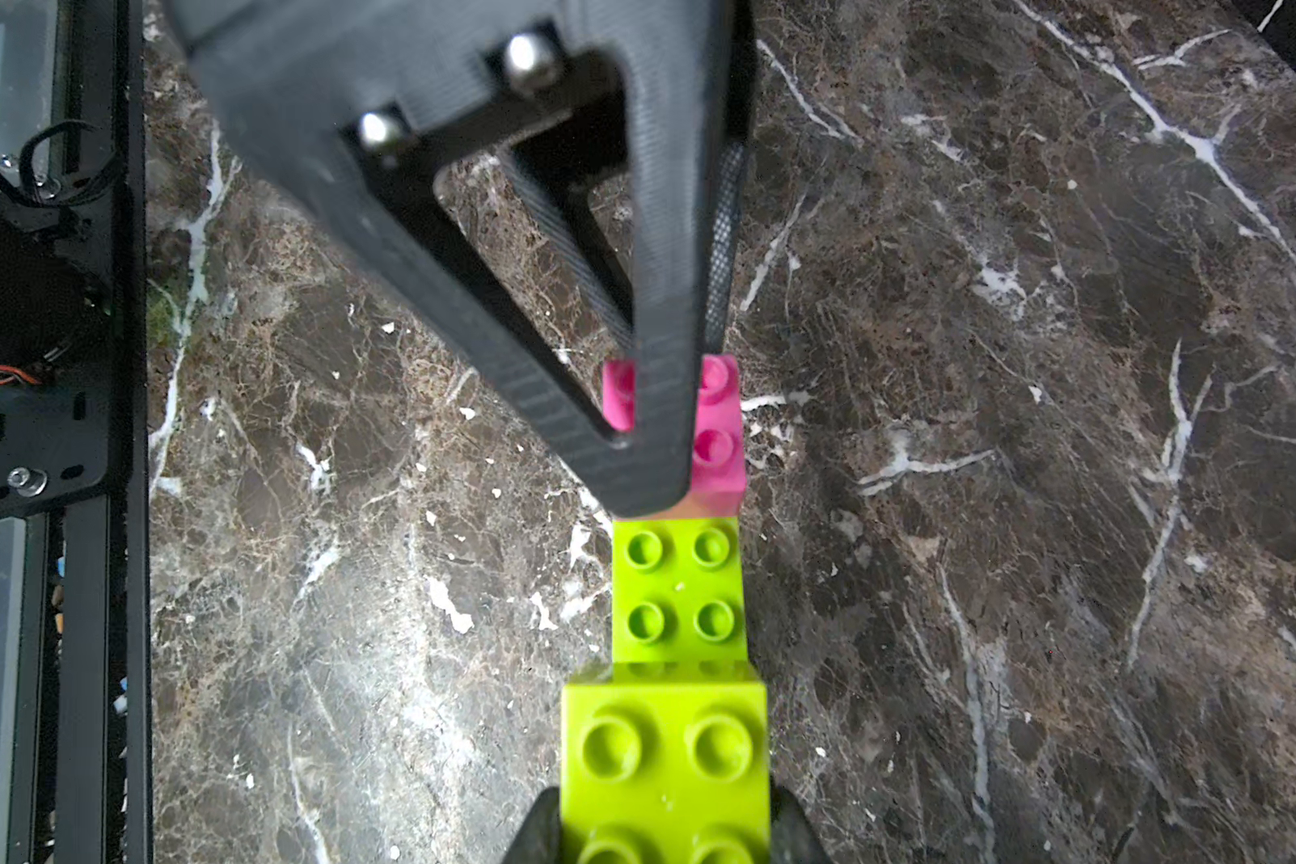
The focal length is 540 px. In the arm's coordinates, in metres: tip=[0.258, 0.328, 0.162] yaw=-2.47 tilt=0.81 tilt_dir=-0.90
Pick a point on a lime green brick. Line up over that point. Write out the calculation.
Lime green brick: pixel (663, 790)
Going straight down, the gripper lands at: (663, 809)
Offset right in the picture ≈ 0.000 m
Offset up in the picture ≈ 0.004 m
Picture right, in the arm's axes = (cos(yaw), sin(yaw)) = (cos(-2.47), sin(-2.47)) = (-0.783, -0.622)
Picture up, in the arm's axes = (-sin(yaw), cos(yaw)) = (0.622, -0.783)
Move = offset right × picture right + offset up × picture up = 0.000 × (-0.783, -0.622) + 0.004 × (0.622, -0.783) = (0.002, -0.003) m
Target = tip + move = (0.258, 0.328) + (0.002, -0.003) = (0.260, 0.325) m
Length of the move = √(0.002² + (-0.003)²) = 0.004 m
Already lined up (within 0.02 m)? 0.004 < 0.02, so yes
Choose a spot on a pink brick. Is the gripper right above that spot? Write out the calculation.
Pink brick: pixel (717, 490)
Going straight down, the gripper lands at: (663, 809)
Offset right in the picture ≈ 0.012 m
Offset up in the picture ≈ 0.057 m
Picture right, in the arm's axes = (cos(yaw), sin(yaw)) = (cos(-2.47), sin(-2.47)) = (-0.783, -0.622)
Picture up, in the arm's axes = (-sin(yaw), cos(yaw)) = (0.622, -0.783)
Move = offset right × picture right + offset up × picture up = 0.012 × (-0.783, -0.622) + 0.057 × (0.622, -0.783) = (0.026, -0.052) m
Target = tip + move = (0.258, 0.328) + (0.026, -0.052) = (0.284, 0.276) m
Length of the move = √(0.026² + (-0.052)²) = 0.058 m
Lined up (within 0.02 m)? 0.058 ≥ 0.02, so no
